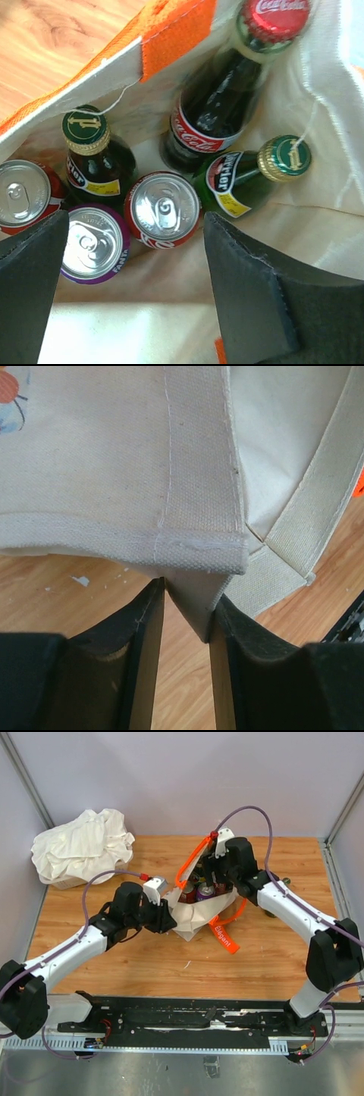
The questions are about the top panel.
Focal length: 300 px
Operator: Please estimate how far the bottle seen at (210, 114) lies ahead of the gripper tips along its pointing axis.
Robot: 83 mm.
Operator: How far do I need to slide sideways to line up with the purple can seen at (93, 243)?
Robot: Left 35 mm.
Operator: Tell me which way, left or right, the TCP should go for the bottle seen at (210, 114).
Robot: Right.
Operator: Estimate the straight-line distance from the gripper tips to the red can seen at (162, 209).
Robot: 84 mm.
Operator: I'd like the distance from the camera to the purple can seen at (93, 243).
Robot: 226 mm.
